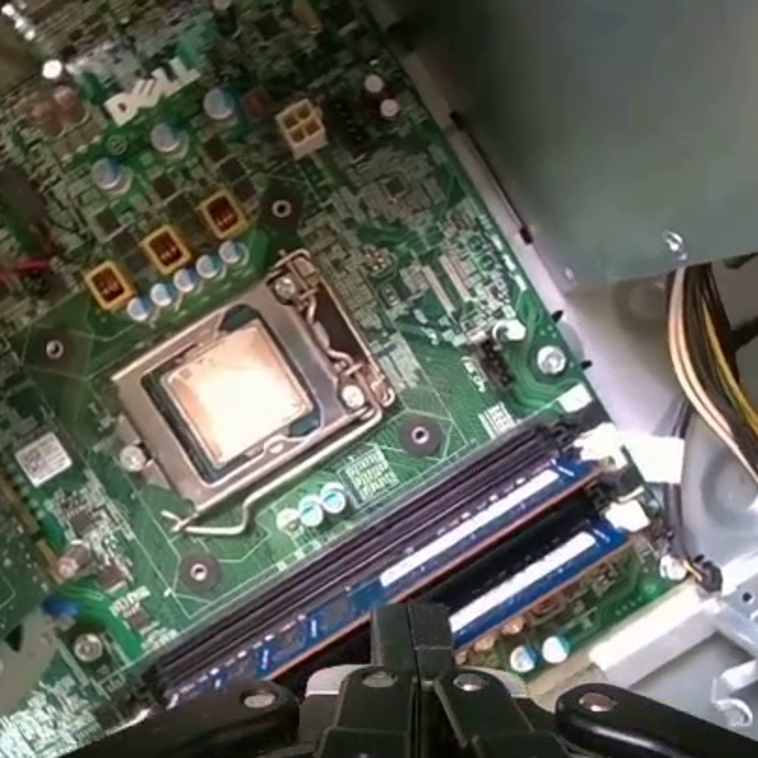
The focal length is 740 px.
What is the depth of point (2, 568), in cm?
18.1
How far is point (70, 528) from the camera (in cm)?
21.2
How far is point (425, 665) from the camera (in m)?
0.129
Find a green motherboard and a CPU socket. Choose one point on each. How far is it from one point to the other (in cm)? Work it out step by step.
Green motherboard: pixel (118, 341), depth ≈ 20.8 cm
CPU socket: pixel (268, 382), depth ≈ 20.6 cm
Difference in the image plane ≈ 4.4 cm
Depth difference = 20.8 - 20.6 = 0.2 cm
Distance = √(difference in the image plane² + depth difference²) = √(4.4² + 0.2²) = 4.4 cm
